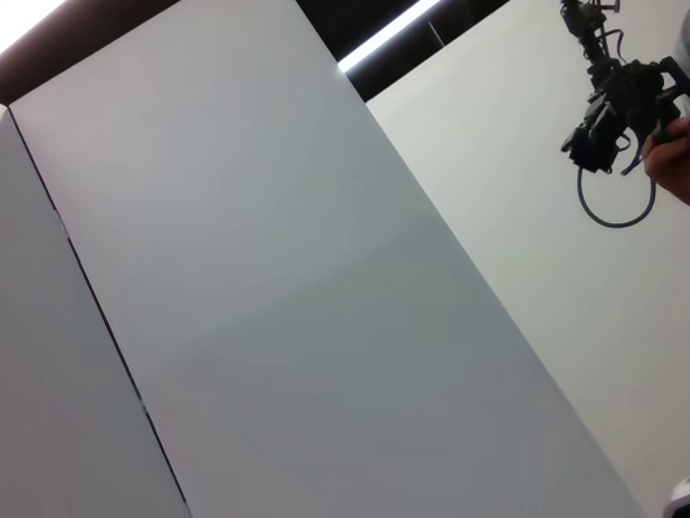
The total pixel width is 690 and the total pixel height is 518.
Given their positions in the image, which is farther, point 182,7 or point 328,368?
point 182,7

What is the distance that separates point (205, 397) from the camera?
92.3 centimetres

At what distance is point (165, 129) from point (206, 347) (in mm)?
297

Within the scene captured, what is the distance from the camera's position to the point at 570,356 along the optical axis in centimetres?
255.2

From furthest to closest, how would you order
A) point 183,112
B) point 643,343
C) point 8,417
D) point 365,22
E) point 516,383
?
point 365,22 > point 643,343 > point 183,112 > point 516,383 > point 8,417

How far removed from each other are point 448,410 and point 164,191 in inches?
17.59

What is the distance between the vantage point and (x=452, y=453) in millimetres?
846

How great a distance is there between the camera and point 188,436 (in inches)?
36.04

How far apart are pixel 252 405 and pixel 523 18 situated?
264.8 centimetres

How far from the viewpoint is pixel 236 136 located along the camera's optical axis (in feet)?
3.28

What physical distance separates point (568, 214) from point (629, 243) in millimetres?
241

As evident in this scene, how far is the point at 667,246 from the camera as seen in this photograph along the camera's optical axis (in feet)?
8.25

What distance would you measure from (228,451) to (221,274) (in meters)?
0.21

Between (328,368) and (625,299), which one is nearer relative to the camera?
(328,368)

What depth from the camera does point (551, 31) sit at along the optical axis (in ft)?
10.10

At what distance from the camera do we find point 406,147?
124.75 inches

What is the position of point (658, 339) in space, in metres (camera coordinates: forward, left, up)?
(2.425, -0.935, -0.240)

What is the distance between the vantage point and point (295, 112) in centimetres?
99.3

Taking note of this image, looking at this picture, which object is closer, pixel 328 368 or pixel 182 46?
pixel 328 368

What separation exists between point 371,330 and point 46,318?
36.2cm

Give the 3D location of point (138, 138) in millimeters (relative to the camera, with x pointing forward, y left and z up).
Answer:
(1029, 272, 159)

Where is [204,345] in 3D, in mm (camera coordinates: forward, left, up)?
(939, 168, -104)

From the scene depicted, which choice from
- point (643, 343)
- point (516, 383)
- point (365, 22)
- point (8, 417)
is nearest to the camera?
point (8, 417)
